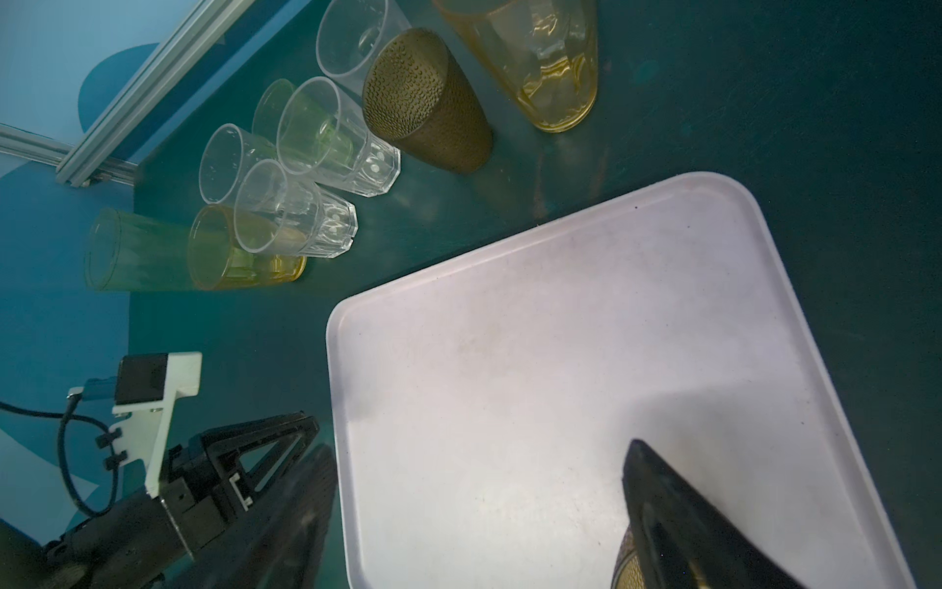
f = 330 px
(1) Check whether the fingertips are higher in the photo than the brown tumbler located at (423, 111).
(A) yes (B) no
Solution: B
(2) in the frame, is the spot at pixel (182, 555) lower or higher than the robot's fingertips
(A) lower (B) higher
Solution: A
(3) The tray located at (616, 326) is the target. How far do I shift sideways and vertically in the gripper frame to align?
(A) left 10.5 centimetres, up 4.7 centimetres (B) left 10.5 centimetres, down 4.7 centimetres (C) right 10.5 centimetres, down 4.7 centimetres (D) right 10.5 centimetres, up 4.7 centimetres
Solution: C
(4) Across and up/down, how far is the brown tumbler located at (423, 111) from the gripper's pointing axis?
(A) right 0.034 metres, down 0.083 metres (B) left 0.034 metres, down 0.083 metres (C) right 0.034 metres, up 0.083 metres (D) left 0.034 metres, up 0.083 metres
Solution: D
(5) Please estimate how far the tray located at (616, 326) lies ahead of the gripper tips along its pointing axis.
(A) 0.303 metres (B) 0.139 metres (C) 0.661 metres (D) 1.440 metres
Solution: B
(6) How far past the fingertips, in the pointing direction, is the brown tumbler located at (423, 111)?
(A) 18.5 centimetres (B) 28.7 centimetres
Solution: A
